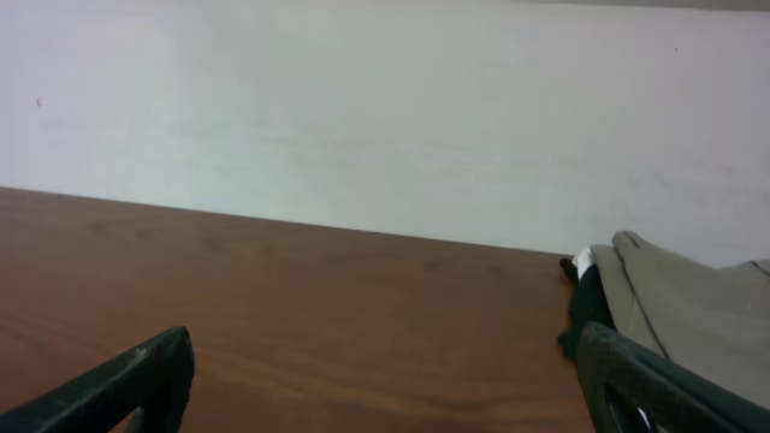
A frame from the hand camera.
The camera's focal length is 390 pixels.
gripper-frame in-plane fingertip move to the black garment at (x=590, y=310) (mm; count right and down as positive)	238, 214
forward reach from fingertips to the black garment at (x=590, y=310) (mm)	290
